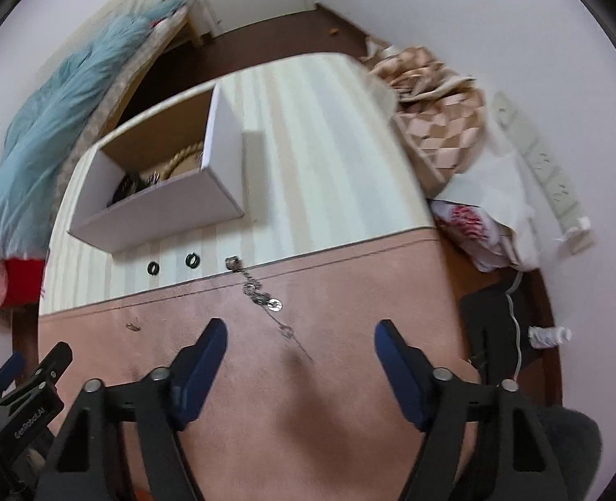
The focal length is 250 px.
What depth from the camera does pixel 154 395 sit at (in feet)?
0.19

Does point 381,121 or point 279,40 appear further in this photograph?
point 279,40

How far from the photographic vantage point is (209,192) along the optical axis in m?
0.17

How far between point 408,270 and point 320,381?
0.10 metres

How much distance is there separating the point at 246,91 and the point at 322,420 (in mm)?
383

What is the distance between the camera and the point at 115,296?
21.2 cm

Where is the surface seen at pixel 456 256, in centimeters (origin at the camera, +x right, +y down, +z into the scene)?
(40.2, 1.5, 59.9)

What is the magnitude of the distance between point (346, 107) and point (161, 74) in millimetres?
2086

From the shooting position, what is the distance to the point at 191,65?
132.0 centimetres

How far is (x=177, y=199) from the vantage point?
17.4cm

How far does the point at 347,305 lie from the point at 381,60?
85.0 cm

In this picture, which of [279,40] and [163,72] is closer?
[279,40]

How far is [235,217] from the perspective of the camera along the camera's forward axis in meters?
0.22

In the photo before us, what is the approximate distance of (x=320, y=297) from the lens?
0.18 m

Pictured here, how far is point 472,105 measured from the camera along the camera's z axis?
17.68 inches

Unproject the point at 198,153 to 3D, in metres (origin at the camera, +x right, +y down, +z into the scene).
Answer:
(-0.124, -0.112, 0.256)

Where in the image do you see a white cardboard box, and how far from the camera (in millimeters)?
(159, 212), 183 millimeters

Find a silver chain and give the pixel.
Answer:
(261, 296)

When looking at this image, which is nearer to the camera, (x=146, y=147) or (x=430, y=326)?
(x=430, y=326)
